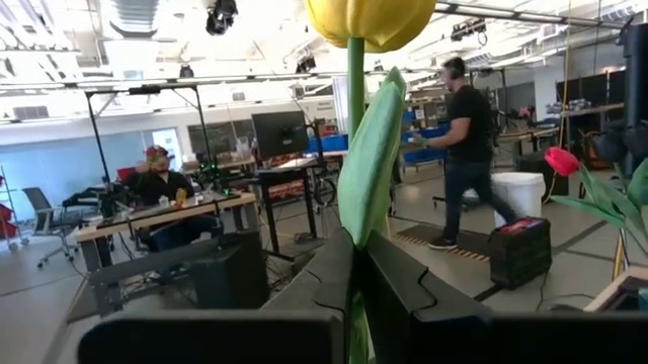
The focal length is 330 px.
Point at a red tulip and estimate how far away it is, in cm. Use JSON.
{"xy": [561, 160], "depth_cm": 49.8}
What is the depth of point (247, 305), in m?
2.19
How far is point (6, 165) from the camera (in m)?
4.45
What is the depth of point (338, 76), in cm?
552.0
